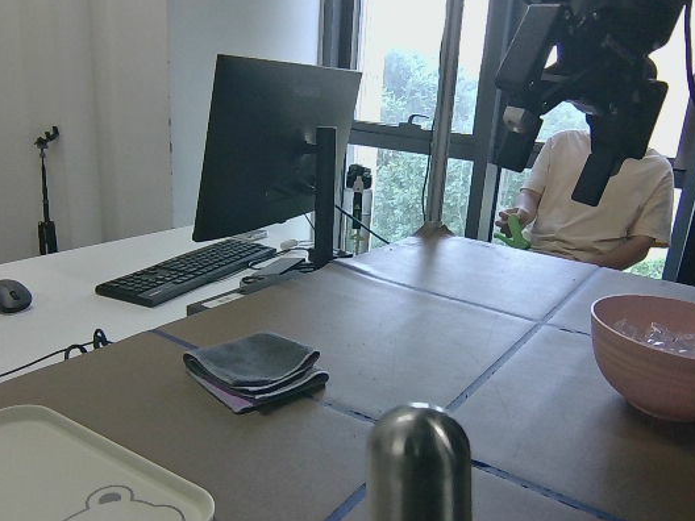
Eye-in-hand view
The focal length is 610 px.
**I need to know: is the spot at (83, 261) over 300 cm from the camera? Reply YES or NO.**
NO

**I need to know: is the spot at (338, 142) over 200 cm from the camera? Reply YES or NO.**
NO

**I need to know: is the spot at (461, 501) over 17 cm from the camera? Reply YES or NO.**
NO

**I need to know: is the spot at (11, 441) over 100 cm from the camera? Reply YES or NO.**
NO

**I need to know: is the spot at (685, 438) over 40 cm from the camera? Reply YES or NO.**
YES

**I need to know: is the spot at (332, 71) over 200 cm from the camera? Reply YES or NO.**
NO

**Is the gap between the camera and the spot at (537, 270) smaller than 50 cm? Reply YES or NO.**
NO

